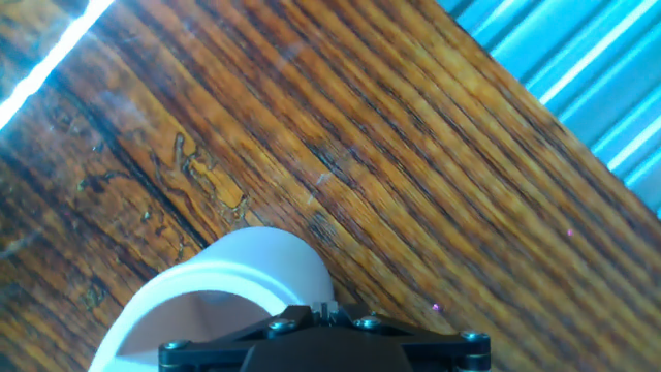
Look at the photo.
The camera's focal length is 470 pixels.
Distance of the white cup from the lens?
27.3 cm
